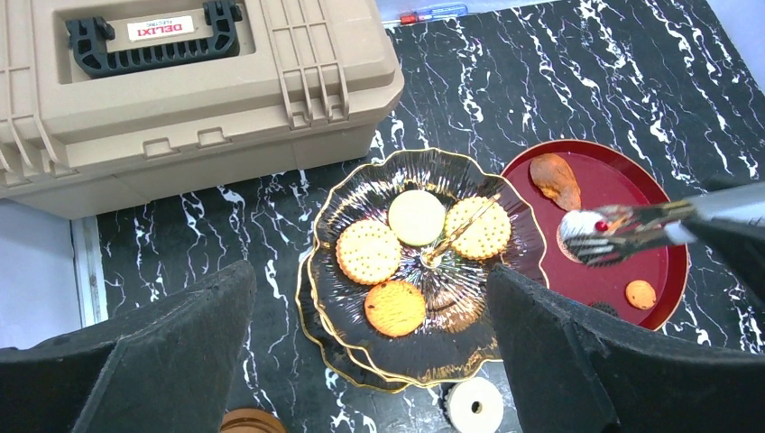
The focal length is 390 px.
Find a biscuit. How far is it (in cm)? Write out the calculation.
Position in the image: (394, 302)
Edges: (364, 309), (425, 309)
Apparent size = 425 - 364 = 61 px
True size: about 4.3 cm
Distance = focal length * true size / apparent size = 390 * 4.3 / 61 = 27.5 cm
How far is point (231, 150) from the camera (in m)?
0.43
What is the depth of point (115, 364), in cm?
7.0
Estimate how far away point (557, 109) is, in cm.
63.6
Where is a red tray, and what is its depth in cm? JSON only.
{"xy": [614, 180], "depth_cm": 60.6}
